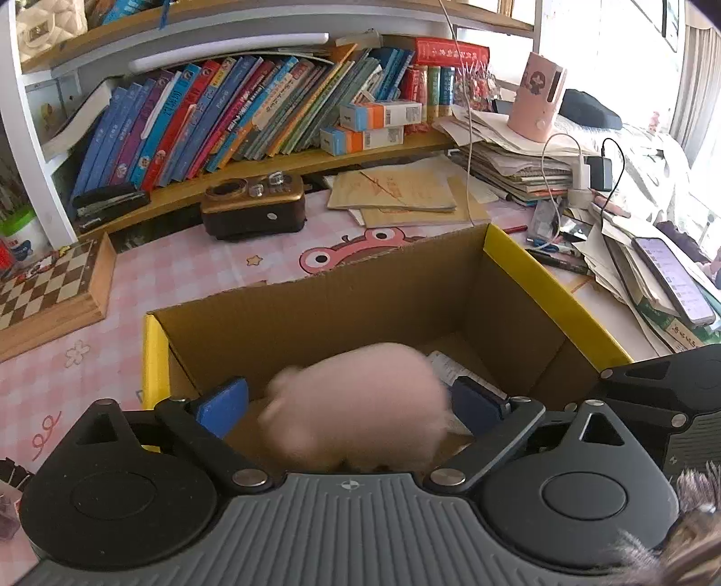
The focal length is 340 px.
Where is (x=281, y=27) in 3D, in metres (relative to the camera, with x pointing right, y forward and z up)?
(-0.116, 0.436, 0.473)

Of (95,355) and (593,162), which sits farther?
(593,162)

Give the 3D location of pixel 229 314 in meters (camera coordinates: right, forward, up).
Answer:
(-0.067, 0.184, -0.008)

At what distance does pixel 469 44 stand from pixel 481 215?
0.45m

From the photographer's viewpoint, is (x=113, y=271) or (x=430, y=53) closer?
(x=113, y=271)

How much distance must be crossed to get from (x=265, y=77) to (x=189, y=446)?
53.2 cm

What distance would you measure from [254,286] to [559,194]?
546mm

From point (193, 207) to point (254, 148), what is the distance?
0.478 feet

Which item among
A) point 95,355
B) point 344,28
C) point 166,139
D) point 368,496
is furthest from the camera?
point 344,28

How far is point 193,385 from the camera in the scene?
0.21 m

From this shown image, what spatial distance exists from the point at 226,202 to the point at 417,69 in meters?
0.46

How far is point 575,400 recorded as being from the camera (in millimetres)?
176

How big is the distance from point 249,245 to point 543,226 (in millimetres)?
403

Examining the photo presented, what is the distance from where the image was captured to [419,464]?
0.624 feet

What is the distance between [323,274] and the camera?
0.19m

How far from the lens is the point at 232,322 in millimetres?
189

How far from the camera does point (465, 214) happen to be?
0.45 metres

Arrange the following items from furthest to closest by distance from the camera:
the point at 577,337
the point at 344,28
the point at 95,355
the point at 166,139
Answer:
the point at 344,28 → the point at 166,139 → the point at 95,355 → the point at 577,337

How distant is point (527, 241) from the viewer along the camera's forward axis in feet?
1.34

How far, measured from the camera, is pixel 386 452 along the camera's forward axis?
0.18m

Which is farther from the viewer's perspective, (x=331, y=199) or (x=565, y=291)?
(x=331, y=199)

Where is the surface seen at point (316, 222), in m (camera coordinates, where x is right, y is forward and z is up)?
(-0.043, 0.444, 0.104)

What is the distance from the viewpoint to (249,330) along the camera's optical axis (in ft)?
0.65
